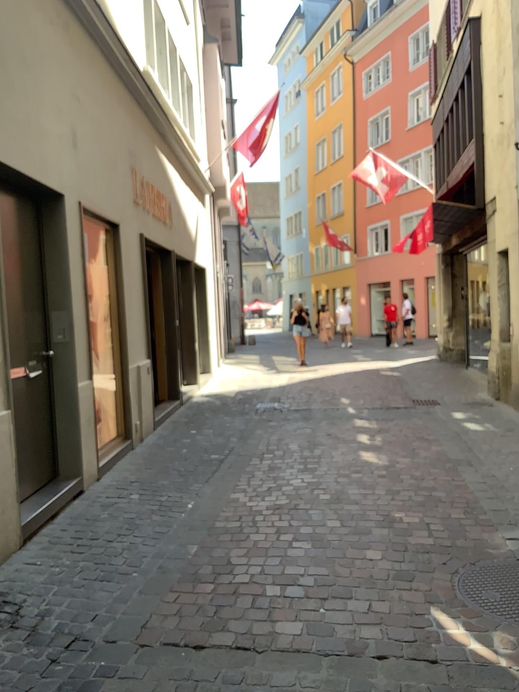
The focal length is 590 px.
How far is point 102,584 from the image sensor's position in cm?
306

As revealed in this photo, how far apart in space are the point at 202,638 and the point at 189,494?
2.01 m

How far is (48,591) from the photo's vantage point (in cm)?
297

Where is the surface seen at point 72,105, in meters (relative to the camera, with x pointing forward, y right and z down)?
(4.76, -1.53, -1.94)

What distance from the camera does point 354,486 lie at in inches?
177

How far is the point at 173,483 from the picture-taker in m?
4.78

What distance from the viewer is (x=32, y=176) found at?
387cm

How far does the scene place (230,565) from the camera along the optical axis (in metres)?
3.20

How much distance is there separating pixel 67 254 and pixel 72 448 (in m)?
1.51

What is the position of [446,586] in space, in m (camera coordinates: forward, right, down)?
(2.89, 0.92, 1.20)

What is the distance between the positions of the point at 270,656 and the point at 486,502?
233cm

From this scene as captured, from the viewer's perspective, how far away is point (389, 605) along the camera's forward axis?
8.89 ft

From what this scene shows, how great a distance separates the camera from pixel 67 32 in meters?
4.73

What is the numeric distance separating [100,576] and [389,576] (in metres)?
1.53

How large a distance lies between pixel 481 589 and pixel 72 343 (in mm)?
3280

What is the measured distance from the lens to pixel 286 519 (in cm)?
386

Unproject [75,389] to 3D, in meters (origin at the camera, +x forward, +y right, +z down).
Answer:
(4.60, -1.45, 0.36)
